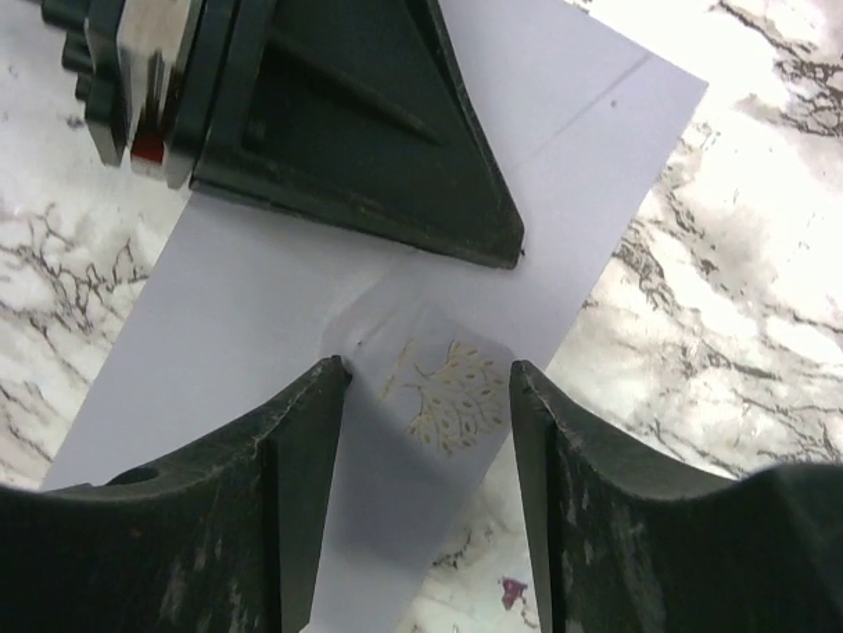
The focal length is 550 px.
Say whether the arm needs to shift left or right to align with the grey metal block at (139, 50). Left
